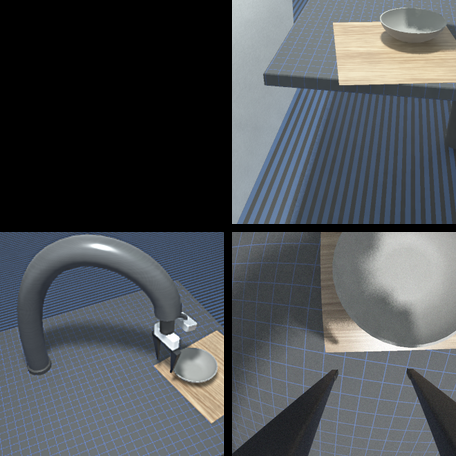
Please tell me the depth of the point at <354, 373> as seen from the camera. Looks like 0.222 meters.
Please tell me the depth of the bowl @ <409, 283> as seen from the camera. Looks like 0.180 meters.
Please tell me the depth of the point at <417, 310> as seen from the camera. Looks like 0.184 meters.
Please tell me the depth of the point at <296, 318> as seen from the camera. Looks like 0.216 meters.
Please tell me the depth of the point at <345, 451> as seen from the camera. Looks like 0.264 meters.
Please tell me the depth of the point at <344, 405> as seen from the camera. Looks like 0.238 meters.
